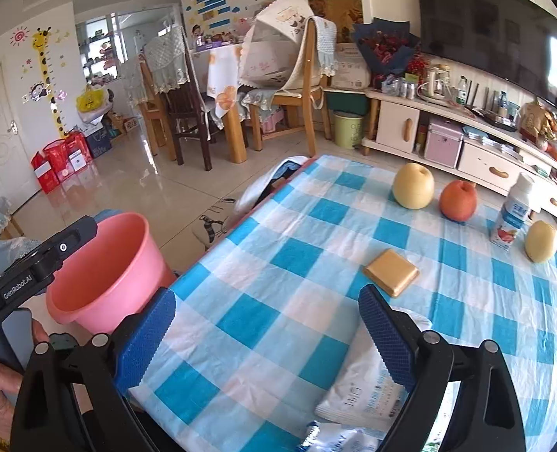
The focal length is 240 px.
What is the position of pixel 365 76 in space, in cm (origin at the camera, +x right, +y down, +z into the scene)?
(57.4, -96.3, 125.6)

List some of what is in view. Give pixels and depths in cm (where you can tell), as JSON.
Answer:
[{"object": "small drink bottle", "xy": [511, 218]}, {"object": "red apple", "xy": [458, 200], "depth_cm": 32.7}, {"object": "blue-checked tablecloth", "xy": [267, 261], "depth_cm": 33.0}, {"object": "crumpled white wrapper", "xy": [338, 448]}, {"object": "white packet", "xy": [365, 390], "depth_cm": 17.4}, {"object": "bucket", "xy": [112, 277]}]

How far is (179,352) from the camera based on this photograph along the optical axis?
232 millimetres

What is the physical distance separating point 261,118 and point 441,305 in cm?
160.3

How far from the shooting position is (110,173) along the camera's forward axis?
1.81 meters

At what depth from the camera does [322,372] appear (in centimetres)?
21.1

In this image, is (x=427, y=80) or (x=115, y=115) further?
(x=115, y=115)

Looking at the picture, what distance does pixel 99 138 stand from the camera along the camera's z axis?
7.282 ft

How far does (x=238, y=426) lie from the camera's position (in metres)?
0.17

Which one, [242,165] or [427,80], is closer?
[427,80]

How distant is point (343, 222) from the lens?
14.87 inches

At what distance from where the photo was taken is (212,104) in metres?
1.26

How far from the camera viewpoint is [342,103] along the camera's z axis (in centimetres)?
142.6

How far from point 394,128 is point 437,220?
114.6 cm

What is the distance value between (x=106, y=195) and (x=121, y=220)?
1556 millimetres

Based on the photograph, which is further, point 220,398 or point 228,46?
point 228,46

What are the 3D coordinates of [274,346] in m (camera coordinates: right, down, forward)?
(-0.003, 0.131, 0.237)

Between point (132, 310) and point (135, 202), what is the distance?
134.0cm
